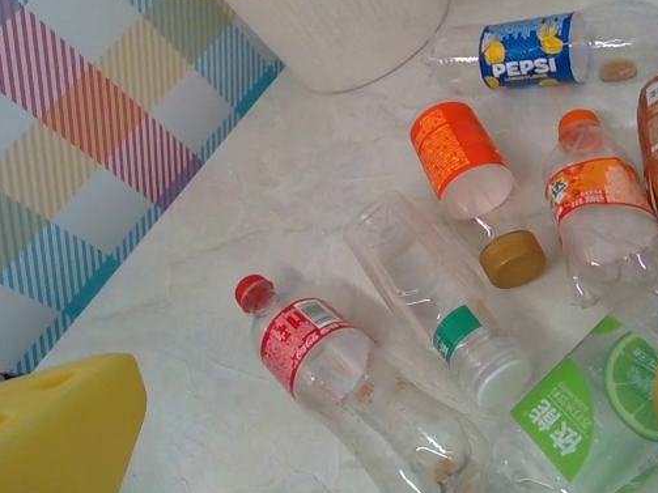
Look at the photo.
[INFO] sideways move to the red-label bottle seen at (310, 345): left: 0.053 meters
[INFO] sideways move to the green-capped bottle seen at (434, 300): right: 0.027 meters
[INFO] sideways move to the green-label bottle seen at (590, 419): right: 0.091 meters
